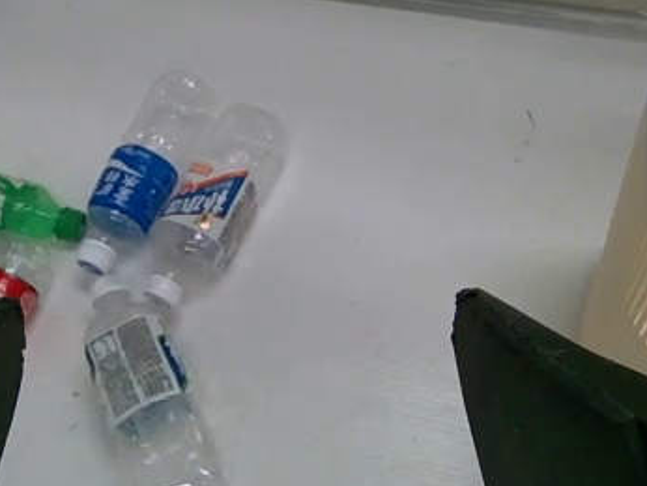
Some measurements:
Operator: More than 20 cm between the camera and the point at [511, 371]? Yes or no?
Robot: no
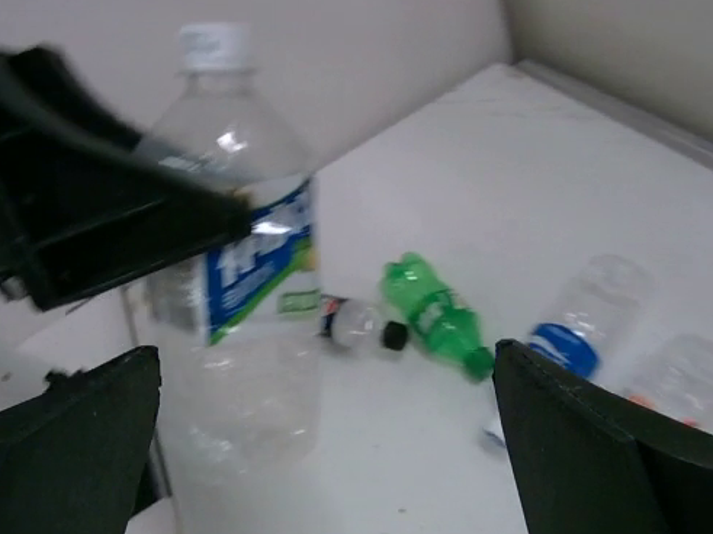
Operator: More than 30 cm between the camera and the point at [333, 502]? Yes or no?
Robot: yes
